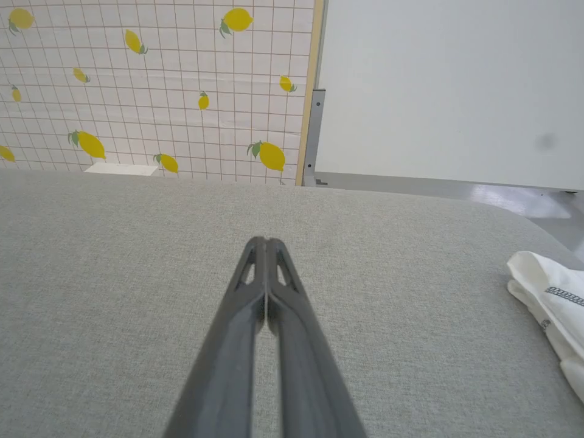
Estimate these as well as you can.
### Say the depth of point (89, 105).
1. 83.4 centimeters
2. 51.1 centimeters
1. 83.4 centimeters

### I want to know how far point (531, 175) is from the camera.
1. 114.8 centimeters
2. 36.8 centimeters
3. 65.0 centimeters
1. 114.8 centimeters

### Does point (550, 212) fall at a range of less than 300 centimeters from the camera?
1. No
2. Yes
2. Yes

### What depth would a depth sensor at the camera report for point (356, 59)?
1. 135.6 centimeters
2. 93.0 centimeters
2. 93.0 centimeters

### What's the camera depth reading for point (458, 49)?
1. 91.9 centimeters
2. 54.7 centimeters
1. 91.9 centimeters

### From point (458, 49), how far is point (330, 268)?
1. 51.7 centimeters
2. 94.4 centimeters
2. 94.4 centimeters

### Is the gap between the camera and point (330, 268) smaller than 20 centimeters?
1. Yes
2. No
2. No

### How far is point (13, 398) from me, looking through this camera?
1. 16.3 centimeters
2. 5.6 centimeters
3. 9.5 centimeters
1. 16.3 centimeters

